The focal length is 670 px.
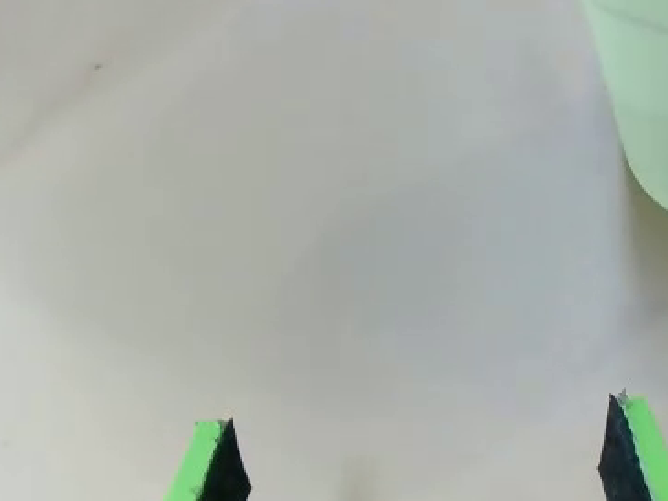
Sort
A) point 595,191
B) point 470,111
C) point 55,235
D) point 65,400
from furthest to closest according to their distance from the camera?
point 55,235 → point 65,400 → point 470,111 → point 595,191

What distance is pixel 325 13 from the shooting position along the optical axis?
0.27 metres

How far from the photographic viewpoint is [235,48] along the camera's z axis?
0.28 m

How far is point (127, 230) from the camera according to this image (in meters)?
0.28

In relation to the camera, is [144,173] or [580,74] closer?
[580,74]

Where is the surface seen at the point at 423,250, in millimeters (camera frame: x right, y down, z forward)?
(30, 0, 223)

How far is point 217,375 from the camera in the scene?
247 mm

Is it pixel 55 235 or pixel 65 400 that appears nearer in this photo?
pixel 65 400

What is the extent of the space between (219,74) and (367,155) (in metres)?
0.09

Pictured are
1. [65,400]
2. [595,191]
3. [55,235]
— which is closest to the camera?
[595,191]

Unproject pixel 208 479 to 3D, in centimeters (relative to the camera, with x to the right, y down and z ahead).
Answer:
(-2.4, 4.4, 12.1)

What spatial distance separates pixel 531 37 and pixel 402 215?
0.08m

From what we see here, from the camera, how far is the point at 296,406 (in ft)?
0.75

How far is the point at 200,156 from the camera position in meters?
0.28

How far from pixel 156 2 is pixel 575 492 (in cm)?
29.3

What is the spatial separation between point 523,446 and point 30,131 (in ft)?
0.98

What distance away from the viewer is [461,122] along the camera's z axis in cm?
22.9

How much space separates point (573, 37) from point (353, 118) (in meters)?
0.09

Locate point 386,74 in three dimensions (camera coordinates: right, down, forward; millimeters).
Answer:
(20, -67, 247)

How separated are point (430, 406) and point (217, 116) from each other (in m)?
0.15

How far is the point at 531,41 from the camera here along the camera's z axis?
225mm

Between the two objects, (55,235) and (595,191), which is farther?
(55,235)

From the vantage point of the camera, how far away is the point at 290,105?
26.3 cm
